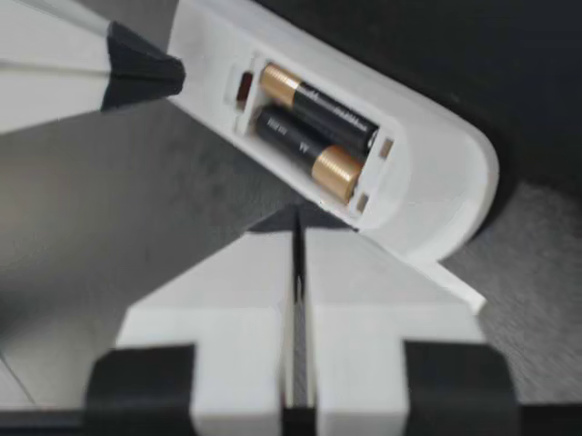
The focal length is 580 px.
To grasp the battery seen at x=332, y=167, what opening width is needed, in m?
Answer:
0.012 metres
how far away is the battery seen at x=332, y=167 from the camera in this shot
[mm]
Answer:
184 millimetres
